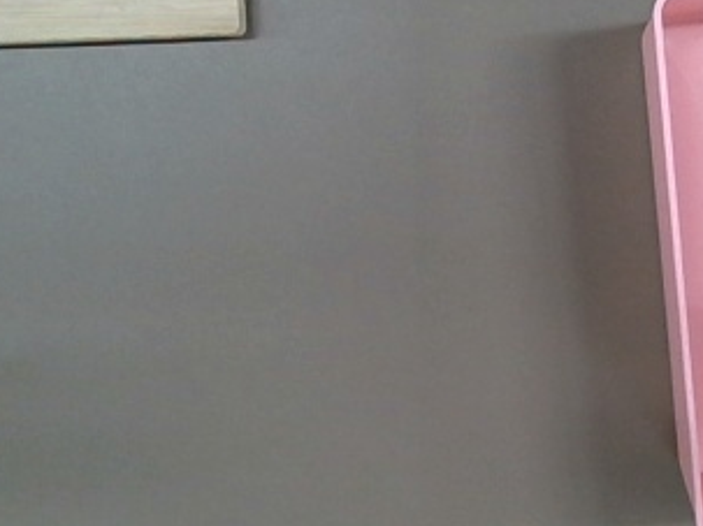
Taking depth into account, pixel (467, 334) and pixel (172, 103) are 24 centimetres apart.
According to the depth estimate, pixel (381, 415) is 60 centimetres from the camera.
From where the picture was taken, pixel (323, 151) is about 58 centimetres away.
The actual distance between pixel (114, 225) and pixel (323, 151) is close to 15 centimetres.
